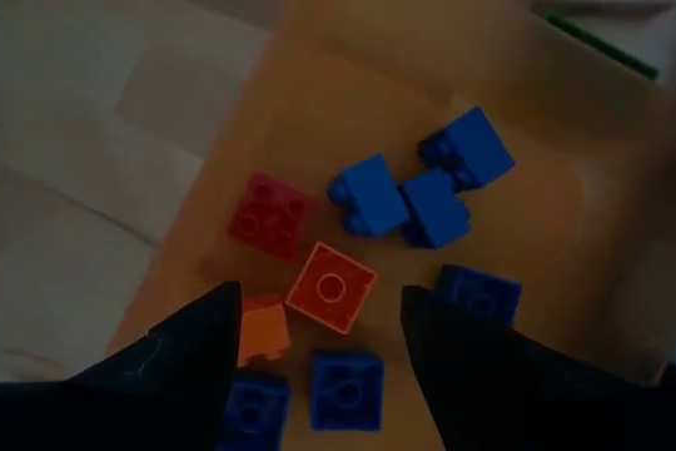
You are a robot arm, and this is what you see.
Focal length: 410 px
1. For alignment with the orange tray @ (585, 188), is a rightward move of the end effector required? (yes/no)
yes
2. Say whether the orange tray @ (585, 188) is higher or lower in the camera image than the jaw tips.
higher
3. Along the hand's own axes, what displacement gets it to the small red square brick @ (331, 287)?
0.9 cm to the right / 3.6 cm down / 6.9 cm forward
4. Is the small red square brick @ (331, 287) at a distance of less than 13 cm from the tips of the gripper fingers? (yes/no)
yes
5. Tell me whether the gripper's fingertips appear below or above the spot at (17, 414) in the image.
above
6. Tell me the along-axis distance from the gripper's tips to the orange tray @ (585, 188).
11.4 cm
